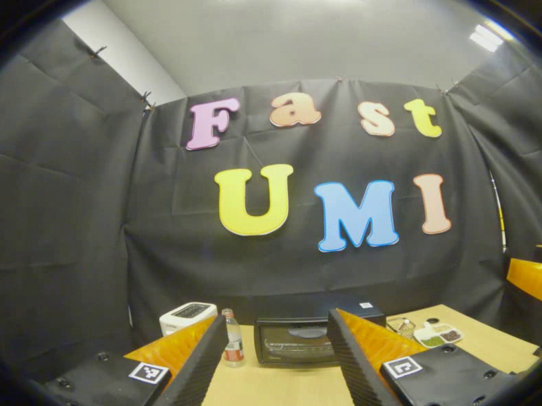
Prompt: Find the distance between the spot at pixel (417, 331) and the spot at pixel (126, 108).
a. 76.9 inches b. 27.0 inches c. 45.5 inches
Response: a.

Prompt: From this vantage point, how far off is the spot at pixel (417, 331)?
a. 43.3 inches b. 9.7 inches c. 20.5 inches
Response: c.

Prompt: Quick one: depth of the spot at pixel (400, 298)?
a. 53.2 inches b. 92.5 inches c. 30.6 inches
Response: c.

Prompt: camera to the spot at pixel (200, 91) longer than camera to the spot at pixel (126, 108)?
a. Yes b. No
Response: a.

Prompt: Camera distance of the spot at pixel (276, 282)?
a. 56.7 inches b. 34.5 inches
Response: b.

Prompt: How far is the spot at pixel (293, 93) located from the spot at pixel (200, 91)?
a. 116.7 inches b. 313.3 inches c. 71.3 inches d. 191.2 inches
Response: c.

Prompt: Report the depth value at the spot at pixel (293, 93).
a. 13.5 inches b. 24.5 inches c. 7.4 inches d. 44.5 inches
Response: d.

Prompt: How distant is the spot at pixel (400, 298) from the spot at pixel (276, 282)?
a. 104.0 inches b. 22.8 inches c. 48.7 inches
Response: b.

